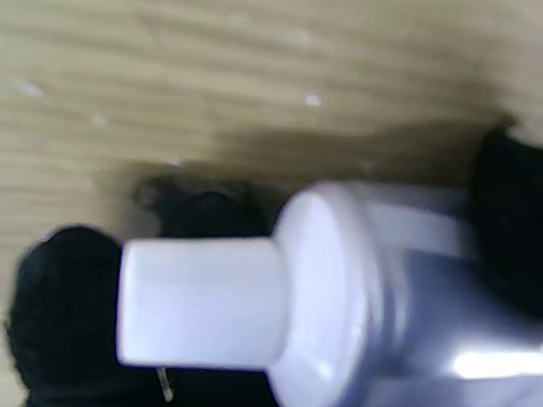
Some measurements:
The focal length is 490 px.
What's the distance from my viewpoint to the surface at (240, 1)? 1.8 inches
What's the depth to the surface at (513, 74)? 2.1 inches
Which of these is closer to the viewer: the surface at (52, 225) or the surface at (271, 117)? The surface at (271, 117)
